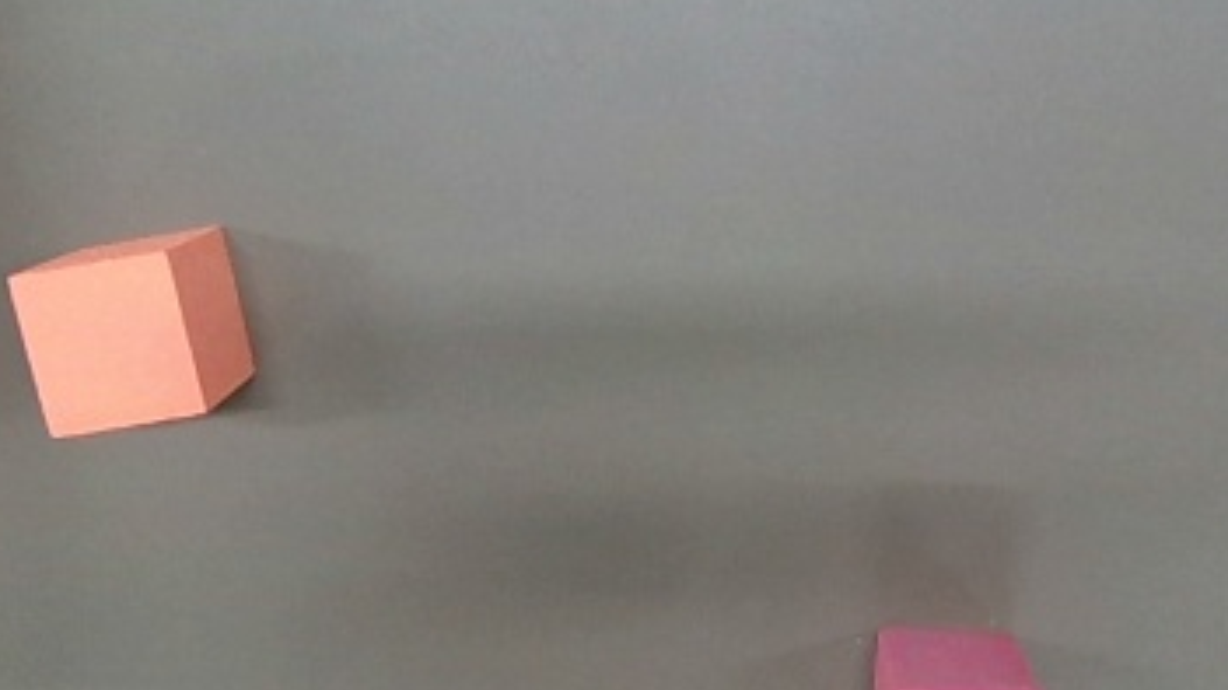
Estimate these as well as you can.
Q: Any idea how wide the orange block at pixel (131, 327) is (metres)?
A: ~0.08 metres
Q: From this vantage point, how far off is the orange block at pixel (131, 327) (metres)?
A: ~0.49 metres
